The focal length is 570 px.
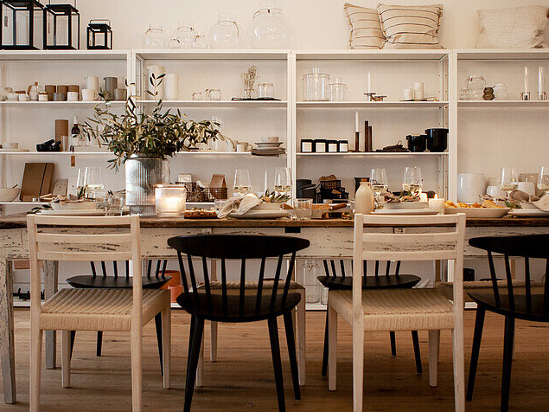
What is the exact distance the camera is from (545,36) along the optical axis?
4.76 m

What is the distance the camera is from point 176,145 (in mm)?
2848

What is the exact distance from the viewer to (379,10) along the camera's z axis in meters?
4.65

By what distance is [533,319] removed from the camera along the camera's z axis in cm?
223

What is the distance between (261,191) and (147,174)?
2.22 meters

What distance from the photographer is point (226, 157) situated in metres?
4.96

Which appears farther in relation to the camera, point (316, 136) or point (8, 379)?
point (316, 136)

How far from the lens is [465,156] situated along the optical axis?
487 cm

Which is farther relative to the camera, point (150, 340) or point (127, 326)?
point (150, 340)

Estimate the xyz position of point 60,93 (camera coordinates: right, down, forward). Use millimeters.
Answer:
(-1774, -930, 4708)

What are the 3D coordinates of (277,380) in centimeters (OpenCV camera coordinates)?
(1, 69, 230)

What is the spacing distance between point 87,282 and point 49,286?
0.30m

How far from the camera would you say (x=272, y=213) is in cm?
254

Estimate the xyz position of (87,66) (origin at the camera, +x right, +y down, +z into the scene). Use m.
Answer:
(-1.62, -1.22, 4.93)

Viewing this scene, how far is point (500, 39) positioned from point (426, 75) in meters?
0.65

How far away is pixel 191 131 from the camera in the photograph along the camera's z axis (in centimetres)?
283

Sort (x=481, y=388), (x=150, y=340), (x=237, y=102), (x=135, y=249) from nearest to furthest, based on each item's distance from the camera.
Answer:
(x=135, y=249)
(x=481, y=388)
(x=150, y=340)
(x=237, y=102)

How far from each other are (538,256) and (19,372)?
2584mm

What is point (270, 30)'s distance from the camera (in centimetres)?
463

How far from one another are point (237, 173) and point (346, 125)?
227 cm

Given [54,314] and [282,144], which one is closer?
[54,314]

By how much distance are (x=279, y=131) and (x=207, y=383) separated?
256 cm

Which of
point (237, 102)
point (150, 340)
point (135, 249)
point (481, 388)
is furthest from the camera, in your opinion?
point (237, 102)
